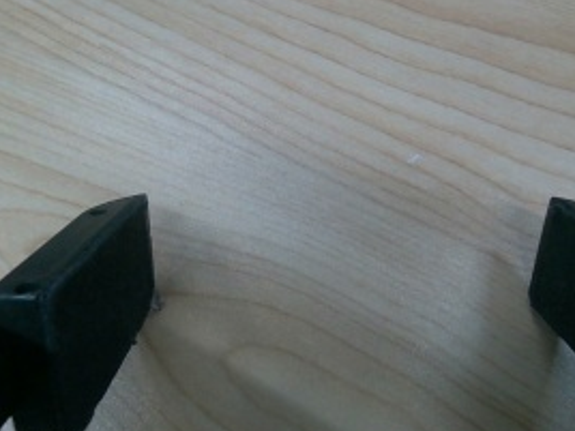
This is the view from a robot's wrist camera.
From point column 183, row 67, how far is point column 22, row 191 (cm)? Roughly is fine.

I get 5 cm.

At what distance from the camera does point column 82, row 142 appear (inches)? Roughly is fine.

Looks like 5 in.

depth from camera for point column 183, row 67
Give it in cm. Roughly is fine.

13 cm.

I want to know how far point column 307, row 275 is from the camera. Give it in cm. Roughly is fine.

11 cm from the camera.

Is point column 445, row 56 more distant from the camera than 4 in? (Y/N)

Y.

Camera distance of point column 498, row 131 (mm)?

That's 121 mm.

